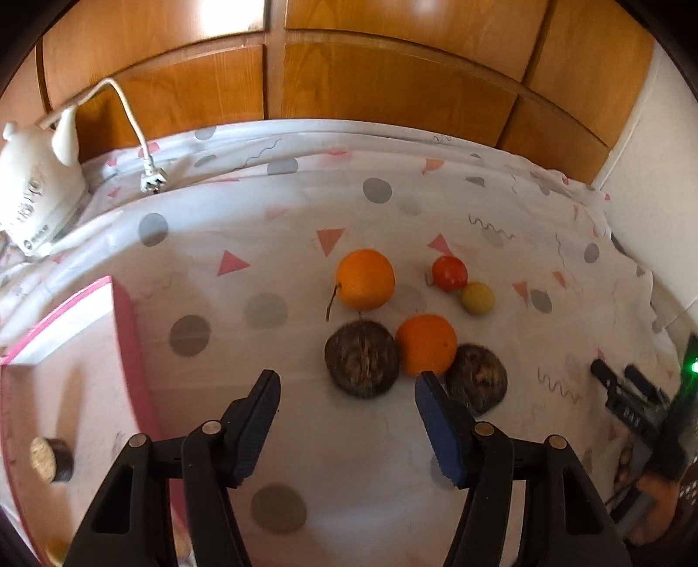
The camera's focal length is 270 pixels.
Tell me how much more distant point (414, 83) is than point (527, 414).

approximately 11.5 cm

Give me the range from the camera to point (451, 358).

approximately 14.9 cm

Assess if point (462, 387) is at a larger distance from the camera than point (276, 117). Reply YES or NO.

NO

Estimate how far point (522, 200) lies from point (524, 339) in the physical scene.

approximately 21.7 cm

